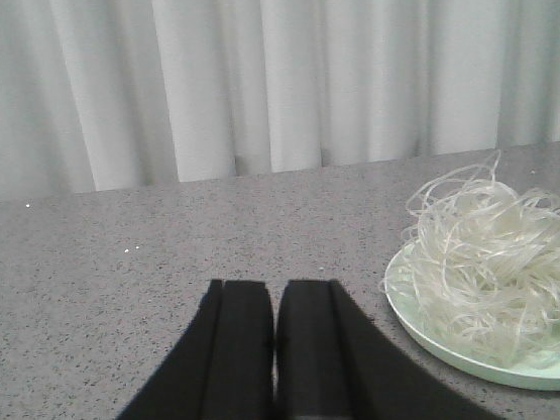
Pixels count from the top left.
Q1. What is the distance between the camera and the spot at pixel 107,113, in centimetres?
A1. 64.9 cm

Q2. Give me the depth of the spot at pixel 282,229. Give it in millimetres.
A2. 531 mm

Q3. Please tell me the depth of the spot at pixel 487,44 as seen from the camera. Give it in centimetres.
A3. 64.2 cm

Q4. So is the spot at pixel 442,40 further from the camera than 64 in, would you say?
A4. no

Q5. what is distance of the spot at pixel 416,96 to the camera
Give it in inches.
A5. 27.6 in

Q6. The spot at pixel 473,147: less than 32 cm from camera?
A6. no

